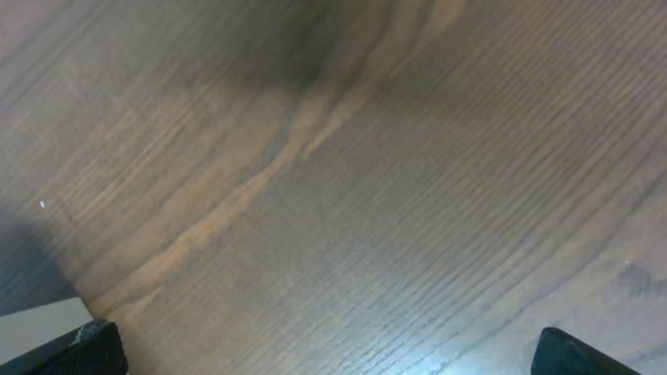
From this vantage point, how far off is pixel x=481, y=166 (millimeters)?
Roughly 274 mm.
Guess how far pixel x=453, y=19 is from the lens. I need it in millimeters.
It's roughly 282 mm from the lens.
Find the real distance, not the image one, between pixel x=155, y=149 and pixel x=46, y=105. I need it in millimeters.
Somewhere around 105 mm.
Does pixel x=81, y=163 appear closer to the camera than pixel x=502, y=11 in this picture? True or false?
false
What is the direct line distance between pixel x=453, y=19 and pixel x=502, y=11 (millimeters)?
Roughly 30 mm.
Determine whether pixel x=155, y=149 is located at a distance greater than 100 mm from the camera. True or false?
true
